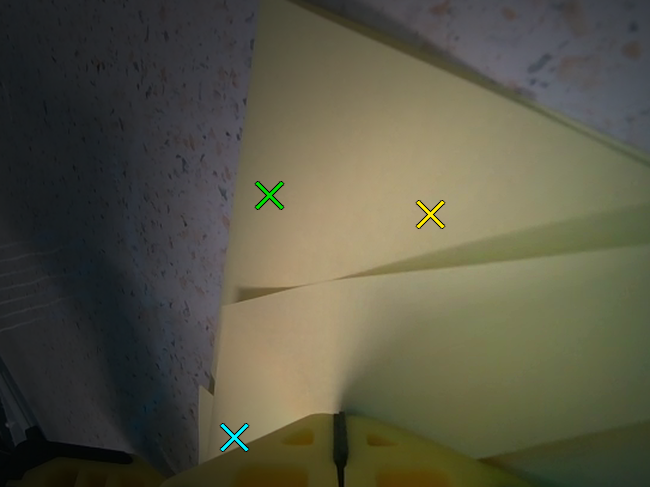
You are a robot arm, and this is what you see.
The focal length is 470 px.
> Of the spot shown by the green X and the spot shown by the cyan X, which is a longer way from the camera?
The farther one is the spot shown by the cyan X.
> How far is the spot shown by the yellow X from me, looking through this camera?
Around 6.5 cm.
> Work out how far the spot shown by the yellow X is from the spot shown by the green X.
Just about 3.6 cm.
